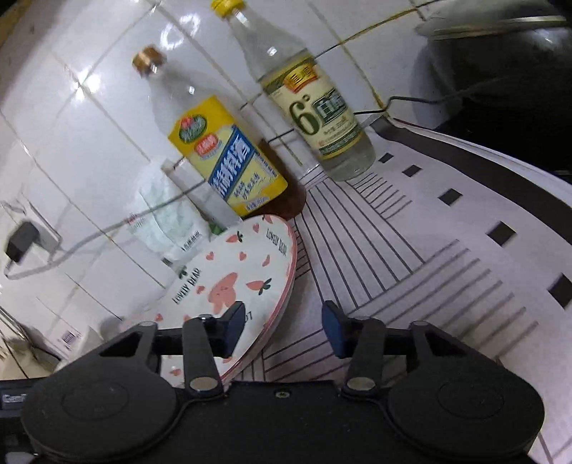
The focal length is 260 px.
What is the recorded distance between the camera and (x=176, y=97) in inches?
9.28

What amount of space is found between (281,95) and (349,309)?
203 mm

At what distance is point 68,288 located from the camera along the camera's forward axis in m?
0.407

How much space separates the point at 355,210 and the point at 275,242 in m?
0.078

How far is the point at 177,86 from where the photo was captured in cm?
23.2

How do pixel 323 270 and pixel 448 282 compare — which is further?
pixel 323 270

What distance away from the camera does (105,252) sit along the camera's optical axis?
382 mm

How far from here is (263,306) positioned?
202mm

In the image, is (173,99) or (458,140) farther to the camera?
(173,99)

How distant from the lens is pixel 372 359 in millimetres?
68

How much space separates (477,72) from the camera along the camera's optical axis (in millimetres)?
143

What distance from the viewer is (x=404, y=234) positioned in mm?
176

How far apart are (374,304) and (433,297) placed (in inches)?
1.49

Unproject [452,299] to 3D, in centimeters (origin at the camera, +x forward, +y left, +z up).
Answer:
(12.1, -9.2, -2.8)

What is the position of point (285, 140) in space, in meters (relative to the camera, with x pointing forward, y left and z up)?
(0.330, -0.004, 0.141)

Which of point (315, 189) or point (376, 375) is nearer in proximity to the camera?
point (376, 375)

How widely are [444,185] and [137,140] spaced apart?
1.178ft

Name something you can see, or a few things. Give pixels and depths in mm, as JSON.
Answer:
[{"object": "bear plate", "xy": [235, 282], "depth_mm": 263}]
